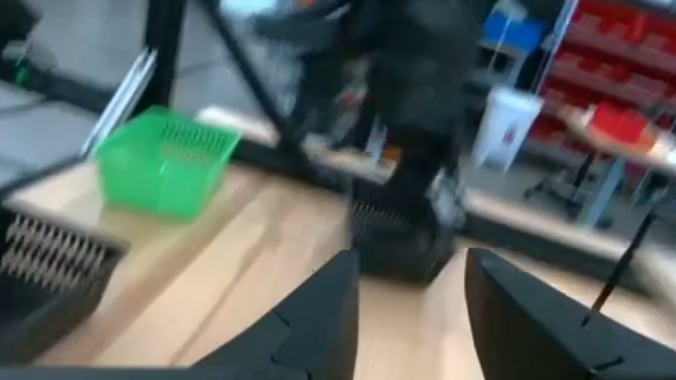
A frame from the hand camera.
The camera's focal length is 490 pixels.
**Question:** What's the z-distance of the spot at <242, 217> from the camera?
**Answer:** The z-distance from the camera to the spot at <242, 217> is 53.5cm.

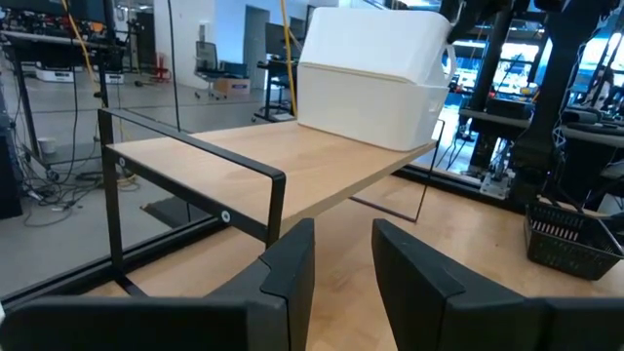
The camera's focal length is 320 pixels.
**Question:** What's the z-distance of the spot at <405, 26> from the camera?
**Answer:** The z-distance from the camera to the spot at <405, 26> is 38.0cm.

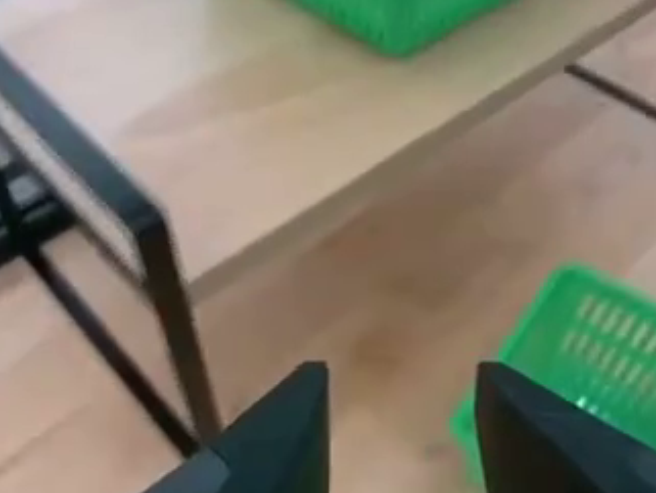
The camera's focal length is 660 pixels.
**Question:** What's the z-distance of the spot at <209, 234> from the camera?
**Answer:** The z-distance from the camera to the spot at <209, 234> is 20.6cm.

